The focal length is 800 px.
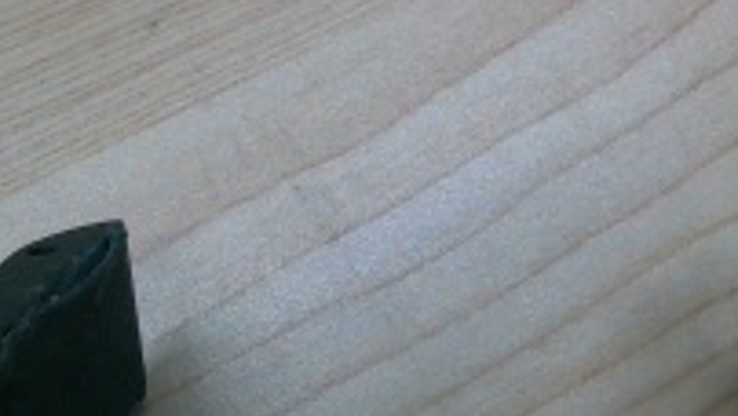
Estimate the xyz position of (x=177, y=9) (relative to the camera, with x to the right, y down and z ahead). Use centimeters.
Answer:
(-3.2, -3.3, 13.8)

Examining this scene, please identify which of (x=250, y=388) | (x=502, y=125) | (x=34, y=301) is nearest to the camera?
(x=34, y=301)

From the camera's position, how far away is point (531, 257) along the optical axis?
116 millimetres

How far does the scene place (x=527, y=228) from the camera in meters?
0.118

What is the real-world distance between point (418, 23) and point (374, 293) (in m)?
0.050

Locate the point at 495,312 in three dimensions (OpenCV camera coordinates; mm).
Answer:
(18, 15, 112)

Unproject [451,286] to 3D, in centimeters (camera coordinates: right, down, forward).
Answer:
(1.2, 1.1, 11.3)

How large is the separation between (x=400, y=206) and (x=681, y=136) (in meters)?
0.047

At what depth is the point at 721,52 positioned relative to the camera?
134 mm

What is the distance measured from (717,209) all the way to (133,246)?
3.45 inches

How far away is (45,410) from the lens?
7.2cm

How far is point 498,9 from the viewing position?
0.138 meters

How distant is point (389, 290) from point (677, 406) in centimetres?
4.3

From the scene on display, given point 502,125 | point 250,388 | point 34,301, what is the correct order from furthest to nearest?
point 502,125 → point 250,388 → point 34,301

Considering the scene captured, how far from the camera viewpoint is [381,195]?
12.1 cm

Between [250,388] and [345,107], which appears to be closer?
[250,388]

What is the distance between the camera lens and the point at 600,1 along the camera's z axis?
0.139 m

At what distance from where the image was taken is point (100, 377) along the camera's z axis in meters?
0.083

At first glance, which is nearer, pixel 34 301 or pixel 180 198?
pixel 34 301

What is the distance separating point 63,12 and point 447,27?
6.4cm

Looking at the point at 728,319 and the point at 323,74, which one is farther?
the point at 323,74

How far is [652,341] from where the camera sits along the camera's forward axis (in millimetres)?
110
